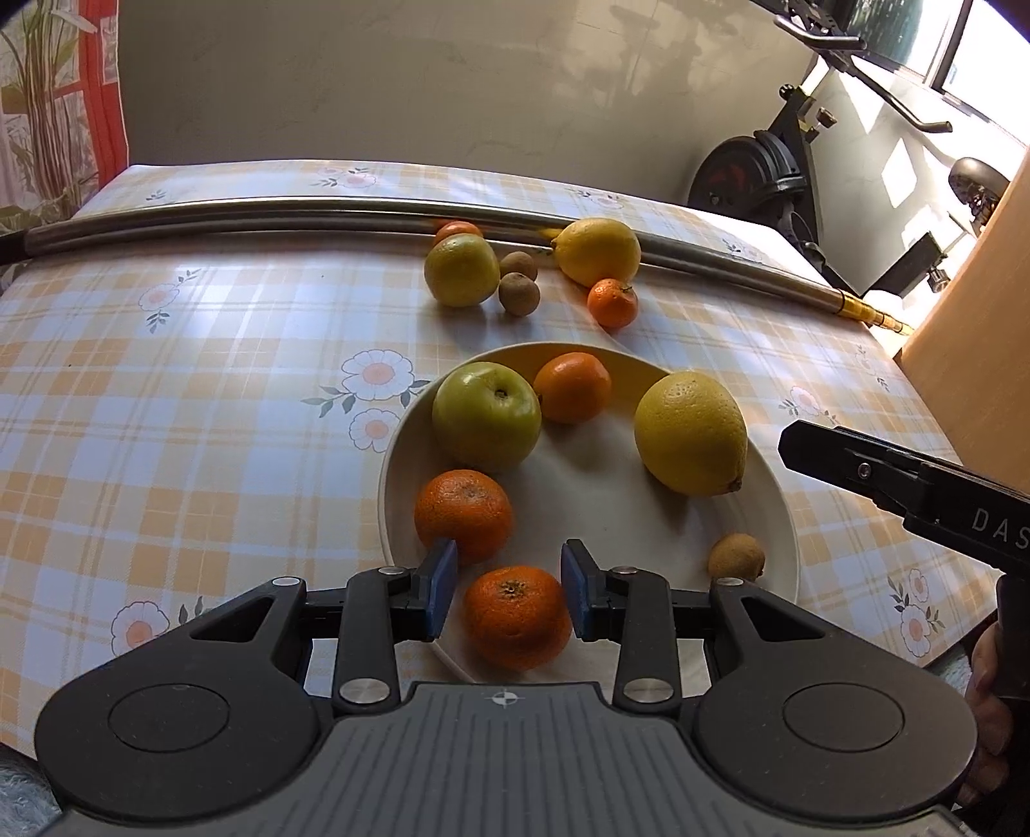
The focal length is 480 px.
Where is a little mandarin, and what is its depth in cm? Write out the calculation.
Pixel: (613, 301)
Edge pixels: (595, 283), (630, 323)
Span in pixels = √((630 − 595)² + (323 − 283)²) = 53 px
Actual span ≈ 3.7 cm
Distance from the camera = focal length × actual span / span in pixels = 480 × 3.7 / 53 = 33.5 cm
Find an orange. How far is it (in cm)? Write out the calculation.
Pixel: (573, 387)
Edge pixels: (562, 354), (585, 422)
Span in pixels = √((585 − 562)² + (422 − 354)²) = 72 px
Actual span ≈ 3.7 cm
Distance from the camera = focal length × actual span / span in pixels = 480 × 3.7 / 72 = 24.7 cm
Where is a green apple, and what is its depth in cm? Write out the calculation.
Pixel: (486, 416)
Edge pixels: (435, 395), (538, 437)
Span in pixels = √((538 − 435)² + (437 − 395)²) = 111 px
Actual span ≈ 4.9 cm
Distance from the camera = focal length × actual span / span in pixels = 480 × 4.9 / 111 = 21.2 cm
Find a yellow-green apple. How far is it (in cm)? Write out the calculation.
Pixel: (462, 269)
Edge pixels: (430, 290), (494, 253)
Span in pixels = √((494 − 430)² + (290 − 253)²) = 74 px
Actual span ≈ 4.6 cm
Distance from the camera = focal length × actual span / span in pixels = 480 × 4.6 / 74 = 29.8 cm
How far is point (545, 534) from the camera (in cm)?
21.6
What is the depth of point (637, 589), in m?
0.094
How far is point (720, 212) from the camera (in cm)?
120.7
